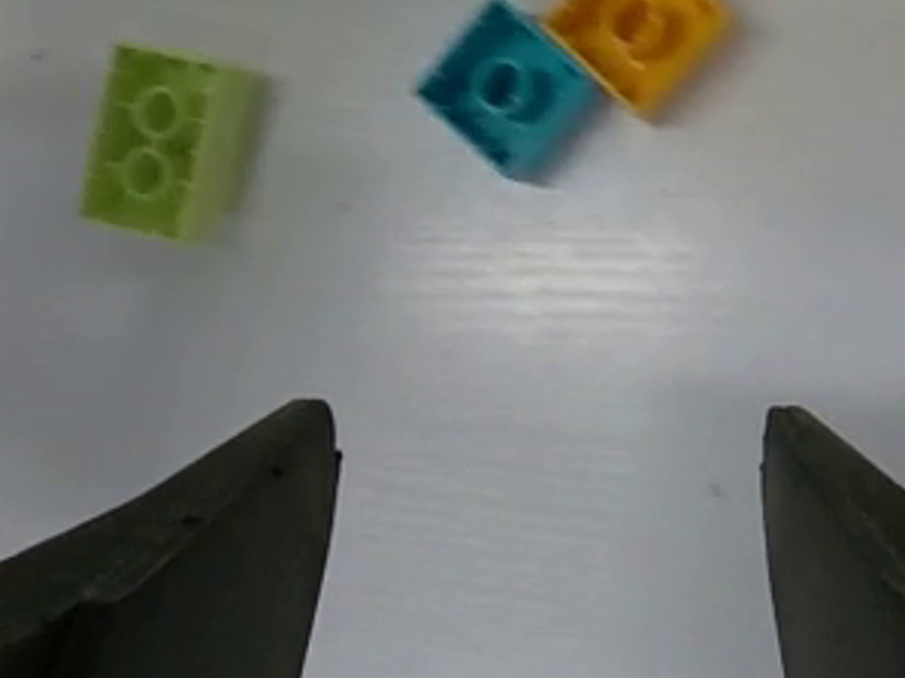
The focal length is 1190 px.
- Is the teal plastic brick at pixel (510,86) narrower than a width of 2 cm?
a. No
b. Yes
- a
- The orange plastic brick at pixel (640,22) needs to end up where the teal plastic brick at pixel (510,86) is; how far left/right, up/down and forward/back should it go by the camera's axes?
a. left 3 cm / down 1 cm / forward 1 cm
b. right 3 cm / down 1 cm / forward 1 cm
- a
